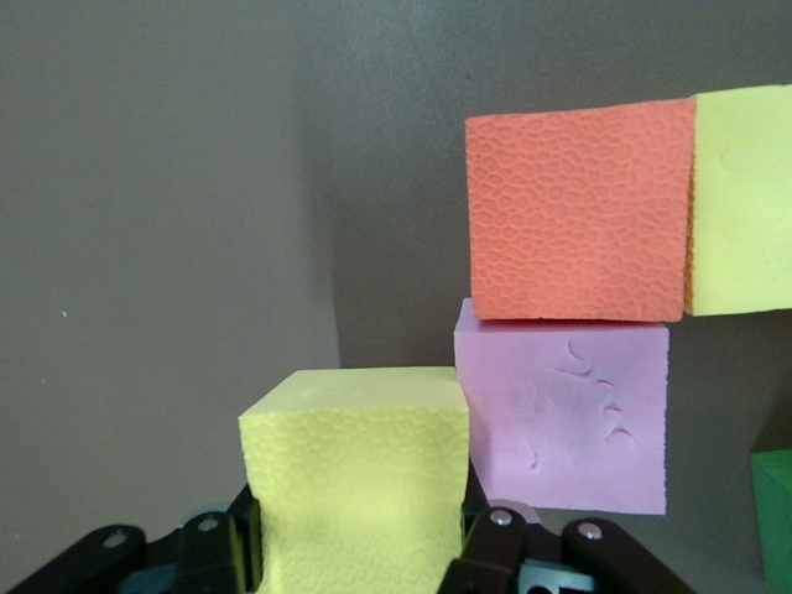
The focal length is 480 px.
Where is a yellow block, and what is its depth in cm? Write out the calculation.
Location: (355, 452)
Edge pixels: (251, 485), (466, 479)
Span in pixels = √((466 - 251)² + (485 - 479)²) = 215 px
Real span ≈ 5.8 cm
Distance from the camera = focal length · real span / span in pixels = 480 · 5.8 / 215 = 12.9 cm
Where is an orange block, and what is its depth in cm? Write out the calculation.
Location: (578, 192)
Edge pixels: (469, 210), (687, 210)
Span in pixels = 687 - 469 = 218 px
Real span ≈ 5.9 cm
Distance from the camera = focal length · real span / span in pixels = 480 · 5.9 / 218 = 13.0 cm
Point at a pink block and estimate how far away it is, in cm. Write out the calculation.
Location: (564, 395)
Edge pixels: (554, 508), (566, 322)
Span in pixels = √((566 - 554)² + (508 - 322)²) = 186 px
Real span ≈ 6.1 cm
Distance from the camera = focal length · real span / span in pixels = 480 · 6.1 / 186 = 15.7 cm
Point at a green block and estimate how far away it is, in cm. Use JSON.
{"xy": [771, 467], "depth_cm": 18.7}
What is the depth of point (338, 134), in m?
0.205
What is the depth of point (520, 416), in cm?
15.2
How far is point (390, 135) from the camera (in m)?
0.201
